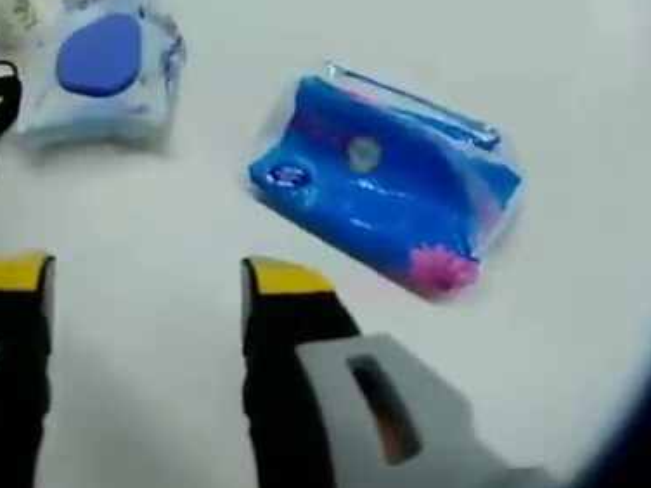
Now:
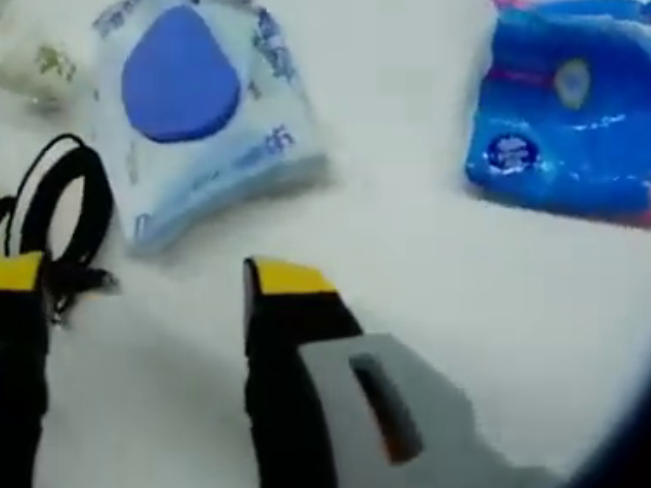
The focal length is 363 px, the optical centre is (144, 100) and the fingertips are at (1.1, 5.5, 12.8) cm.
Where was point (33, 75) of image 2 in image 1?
[7, 11]
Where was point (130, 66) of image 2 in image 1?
[74, 37]
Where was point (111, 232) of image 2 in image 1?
[4, 135]
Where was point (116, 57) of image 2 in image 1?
[68, 28]
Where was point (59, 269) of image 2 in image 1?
out of view
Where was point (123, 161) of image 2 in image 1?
[36, 94]
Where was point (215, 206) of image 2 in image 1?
[81, 142]
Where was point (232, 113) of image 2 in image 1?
[123, 89]
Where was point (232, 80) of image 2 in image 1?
[134, 70]
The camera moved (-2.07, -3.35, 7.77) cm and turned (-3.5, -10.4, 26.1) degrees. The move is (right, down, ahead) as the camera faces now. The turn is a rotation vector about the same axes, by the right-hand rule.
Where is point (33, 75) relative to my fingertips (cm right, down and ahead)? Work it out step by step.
Match in image 1: (7, 11)
Lens distortion: small
Corrected for the turn = (7, 11) rotated by (3.5, 10.4, -26.1) degrees = (47, 46)
Disparity in y = 46 - 75 = -29 px
Pixels from centre = 46 - 100 = -54 px
Depth = (focal length * move down - pixels from centre * move ahead) / disparity = (363 * (-3.35) - (-54) * 7.77) / (-29) = (-1216.05 - (-419.58)) / (-29) = -796.47 / (-29) = 27.5 cm
Right of the camera ≈ -8.7 cm
Down from the camera ≈ -2.0 cm
Offset = (right, down, depth) - fingertips = (-8.7, -2.0, 27.5) - (1.1, 5.5, 12.8) = (-9.8, -7.5, 14.7) cm
Between the fingers? no
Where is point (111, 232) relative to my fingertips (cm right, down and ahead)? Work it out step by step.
Match in image 1: (4, 135)
Lens distortion: small
Corrected for the turn = (4, 135) rotated by (3.5, 10.4, -26.1) degrees = (97, 153)
Disparity in y = 153 - 232 = -79 px
Pixels from centre = 153 - 100 = 53 px
Depth = (focal length * move down - pixels from centre * move ahead) / disparity = (363 * (-3.35) - 53 * 7.77) / (-79) = (-1216.05 - 411.81) / (-79) = -1627.86 / (-79) = 20.6 cm
Right of the camera ≈ -2.0 cm
Down from the camera ≈ 7.9 cm
Offset = (right, down, depth) - fingertips = (-2.0, 7.9, 20.6) - (1.1, 5.5, 12.8) = (-3.1, 2.4, 7.8) cm
Between the fingers? no
